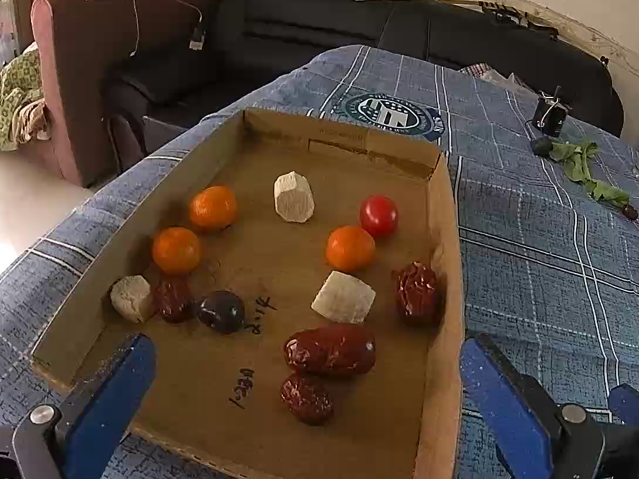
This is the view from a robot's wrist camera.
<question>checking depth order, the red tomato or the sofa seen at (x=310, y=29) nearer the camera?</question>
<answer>red tomato</answer>
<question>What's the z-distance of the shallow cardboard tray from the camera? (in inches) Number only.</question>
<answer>9.5</answer>
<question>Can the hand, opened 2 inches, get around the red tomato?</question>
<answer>yep</answer>
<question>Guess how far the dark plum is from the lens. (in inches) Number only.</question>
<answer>7.5</answer>
